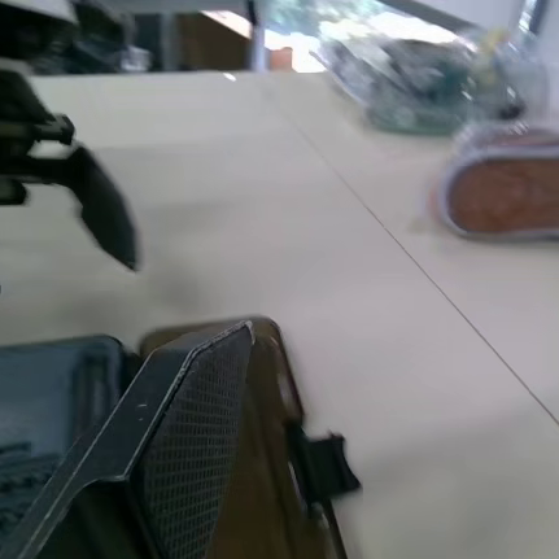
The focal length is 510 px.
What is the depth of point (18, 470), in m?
0.230
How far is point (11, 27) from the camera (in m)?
0.212
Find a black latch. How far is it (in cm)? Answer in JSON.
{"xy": [324, 474], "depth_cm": 25.3}
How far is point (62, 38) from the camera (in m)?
0.222
